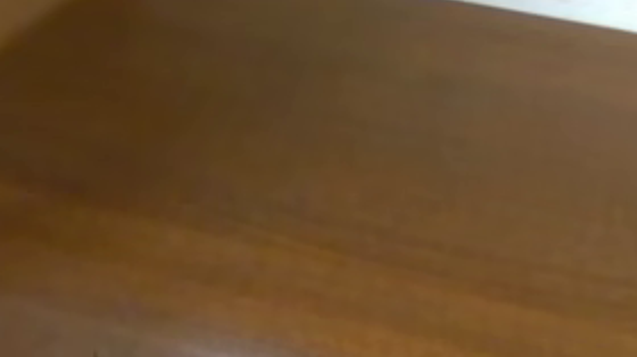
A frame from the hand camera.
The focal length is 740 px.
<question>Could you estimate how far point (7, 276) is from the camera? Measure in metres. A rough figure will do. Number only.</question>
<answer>0.54</answer>
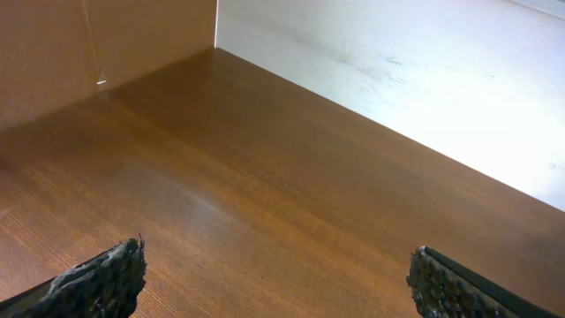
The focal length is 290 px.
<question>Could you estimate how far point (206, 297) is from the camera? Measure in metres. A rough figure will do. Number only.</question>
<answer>0.36</answer>
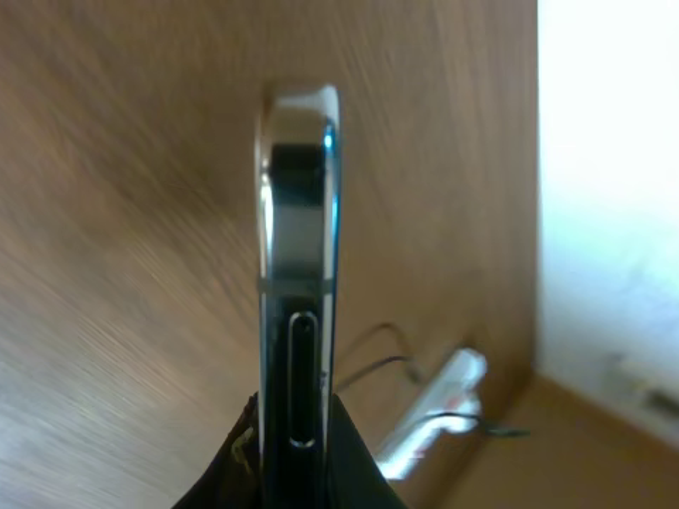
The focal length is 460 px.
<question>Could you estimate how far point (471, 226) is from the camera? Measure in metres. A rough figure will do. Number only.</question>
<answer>0.55</answer>
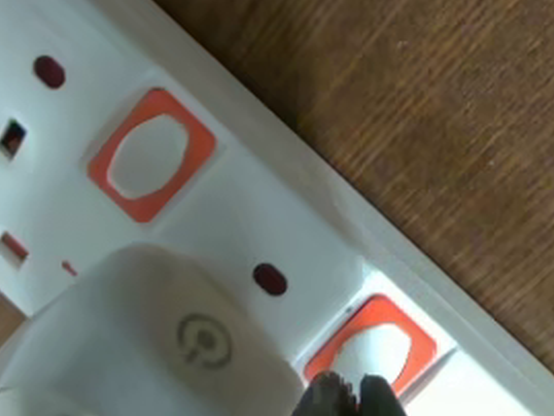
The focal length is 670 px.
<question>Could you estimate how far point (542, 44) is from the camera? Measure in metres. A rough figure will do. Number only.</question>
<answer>0.11</answer>
